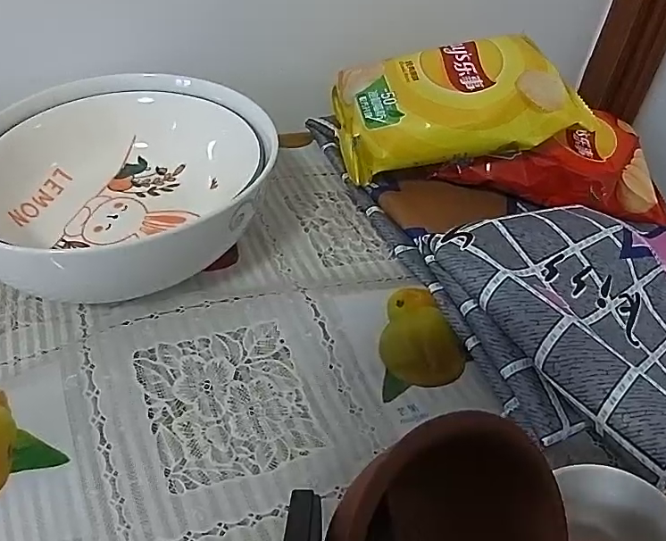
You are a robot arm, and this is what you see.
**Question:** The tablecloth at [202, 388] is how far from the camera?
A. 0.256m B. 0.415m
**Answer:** A

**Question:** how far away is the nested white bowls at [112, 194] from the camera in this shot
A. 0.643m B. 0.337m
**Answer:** B

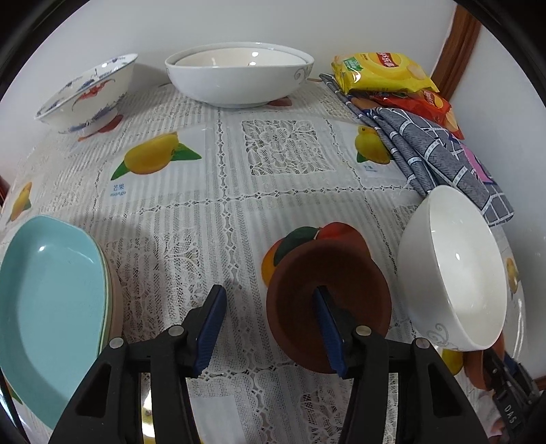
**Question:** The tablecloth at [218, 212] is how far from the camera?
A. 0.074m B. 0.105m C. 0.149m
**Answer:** C

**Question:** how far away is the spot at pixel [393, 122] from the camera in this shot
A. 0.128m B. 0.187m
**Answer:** B

